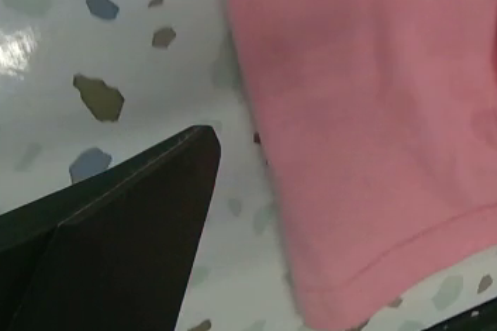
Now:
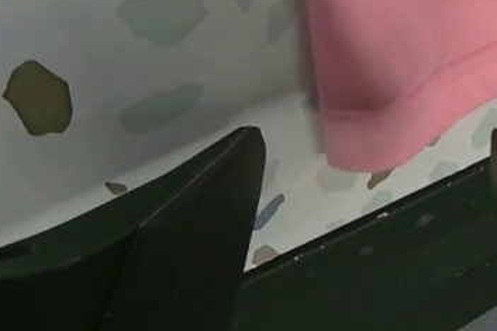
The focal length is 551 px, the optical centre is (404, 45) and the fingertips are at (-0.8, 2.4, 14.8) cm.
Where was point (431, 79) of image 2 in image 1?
[382, 257]
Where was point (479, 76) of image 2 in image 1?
[427, 252]
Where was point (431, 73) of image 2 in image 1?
[382, 252]
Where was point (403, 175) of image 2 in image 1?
out of view
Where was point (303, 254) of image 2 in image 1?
out of view
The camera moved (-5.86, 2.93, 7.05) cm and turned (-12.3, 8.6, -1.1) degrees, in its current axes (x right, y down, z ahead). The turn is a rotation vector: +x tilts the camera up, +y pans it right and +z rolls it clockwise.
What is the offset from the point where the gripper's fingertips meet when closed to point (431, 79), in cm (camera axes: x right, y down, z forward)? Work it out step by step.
Same point in image 1: (382, 257)
Lens distortion: small
Without the rotation = (382, 257) rotated by (12.3, -8.6, 1.1) degrees = (299, 131)
Parallax in x = 299 - 431 = -132 px
Pixels from centre = 299 - 404 = -105 px
Depth = (focal length * move right - pixels from centre * move ahead) / parallax = (551 * (-5.86) - (-105) * 7.05) / (-132) = (-3228.86 - (-740.25)) / (-132) = -2488.61 / (-132) = 18.9 cm
Right of the camera = (x - centre x) * depth / focal length = (431 - 404) * 18.9 / 551 = 0.9 cm
Down from the camera = (y - centre y) * depth / focal length = (79 - 45) * 18.9 / 551 = 1.2 cm
From the fingertips = (right, down, depth) - fingertips = (0.9, 1.2, 18.9) - (-0.8, 2.4, 14.8) = (1.7, -1.2, 4.1) cm
If I closed now, would that point be between the fingertips? no
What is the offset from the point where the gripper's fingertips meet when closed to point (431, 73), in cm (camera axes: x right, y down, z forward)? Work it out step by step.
Same point in image 1: (382, 252)
Lens distortion: small
Without the rotation = (382, 252) rotated by (12.3, -8.6, 1.1) degrees = (299, 126)
Parallax in x = 299 - 431 = -132 px
Pixels from centre = 299 - 404 = -105 px
Depth = (focal length * move right - pixels from centre * move ahead) / parallax = (551 * (-5.86) - (-105) * 7.05) / (-132) = (-3228.86 - (-740.25)) / (-132) = -2488.61 / (-132) = 18.9 cm
Right of the camera = (x - centre x) * depth / focal length = (431 - 404) * 18.9 / 551 = 0.9 cm
Down from the camera = (y - centre y) * depth / focal length = (73 - 45) * 18.9 / 551 = 1.0 cm
From the fingertips = (right, down, depth) - fingertips = (0.9, 1.0, 18.9) - (-0.8, 2.4, 14.8) = (1.7, -1.4, 4.1) cm
If I closed now, would that point be between the fingertips? no
